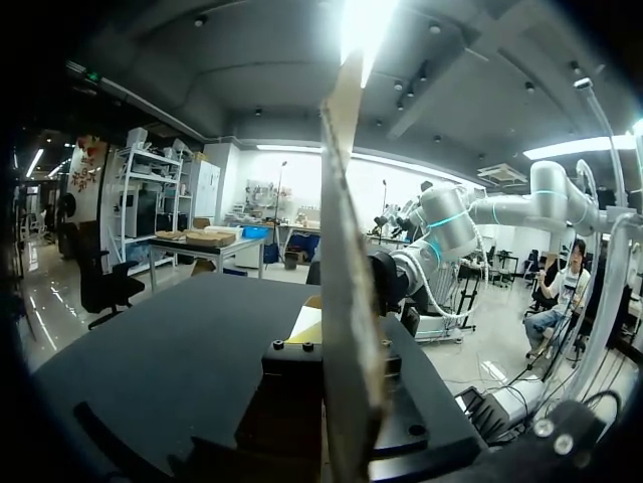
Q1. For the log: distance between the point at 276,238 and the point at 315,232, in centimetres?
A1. Somewhere around 83.6 centimetres.

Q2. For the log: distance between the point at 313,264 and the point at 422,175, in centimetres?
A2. Somewhere around 488.7 centimetres.

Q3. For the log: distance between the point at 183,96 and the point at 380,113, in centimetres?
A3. Somewhere around 364.4 centimetres.

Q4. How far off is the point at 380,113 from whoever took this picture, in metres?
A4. Close to 3.545 metres.

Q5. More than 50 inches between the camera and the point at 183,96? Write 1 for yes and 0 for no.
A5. 1

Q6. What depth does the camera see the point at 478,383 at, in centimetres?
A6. 103.0 centimetres from the camera.

